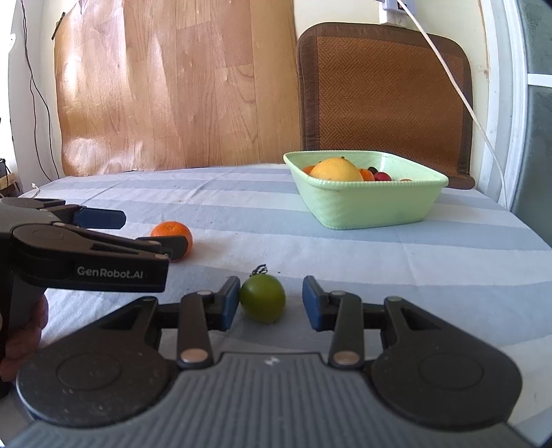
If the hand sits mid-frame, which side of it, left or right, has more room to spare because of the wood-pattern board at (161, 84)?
right
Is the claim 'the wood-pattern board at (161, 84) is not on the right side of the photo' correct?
yes
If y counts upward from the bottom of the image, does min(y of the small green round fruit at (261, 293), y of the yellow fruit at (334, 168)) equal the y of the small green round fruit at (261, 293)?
yes
